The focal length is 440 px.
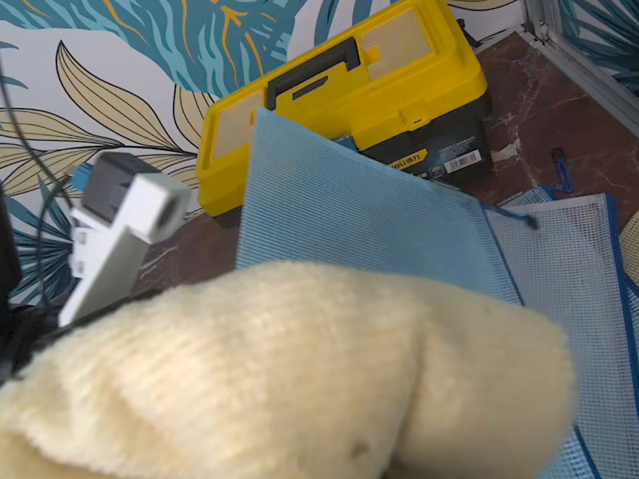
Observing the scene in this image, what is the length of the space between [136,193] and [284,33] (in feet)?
1.645

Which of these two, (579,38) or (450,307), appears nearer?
(450,307)

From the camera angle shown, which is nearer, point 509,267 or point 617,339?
point 617,339

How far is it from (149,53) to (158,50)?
0.051ft

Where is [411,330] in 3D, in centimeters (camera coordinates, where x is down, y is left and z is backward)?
(1.4, -1.5, -7.7)

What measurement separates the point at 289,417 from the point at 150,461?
2.5 centimetres

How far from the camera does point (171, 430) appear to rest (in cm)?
7.1

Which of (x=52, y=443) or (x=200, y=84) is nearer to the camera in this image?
(x=52, y=443)

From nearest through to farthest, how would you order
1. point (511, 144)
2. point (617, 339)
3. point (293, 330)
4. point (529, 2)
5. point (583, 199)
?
1. point (293, 330)
2. point (617, 339)
3. point (583, 199)
4. point (511, 144)
5. point (529, 2)

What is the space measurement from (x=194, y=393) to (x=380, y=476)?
0.034m

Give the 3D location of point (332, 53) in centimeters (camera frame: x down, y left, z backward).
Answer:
(-22.4, -1.7, -54.7)

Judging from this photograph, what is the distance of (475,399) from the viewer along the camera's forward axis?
0.261ft

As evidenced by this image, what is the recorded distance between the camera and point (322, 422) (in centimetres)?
6.9

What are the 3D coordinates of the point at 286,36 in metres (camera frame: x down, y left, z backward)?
(-0.295, 0.052, -0.655)

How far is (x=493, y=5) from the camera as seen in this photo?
667mm

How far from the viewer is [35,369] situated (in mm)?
81

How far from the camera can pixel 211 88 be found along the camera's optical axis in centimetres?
69.2

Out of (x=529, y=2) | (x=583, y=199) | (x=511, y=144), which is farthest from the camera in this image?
(x=529, y=2)

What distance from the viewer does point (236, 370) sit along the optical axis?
0.067 meters

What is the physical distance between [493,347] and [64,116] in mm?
772

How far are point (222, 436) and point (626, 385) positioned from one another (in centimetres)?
42.7

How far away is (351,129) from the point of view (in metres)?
0.484

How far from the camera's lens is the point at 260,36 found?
2.128 feet
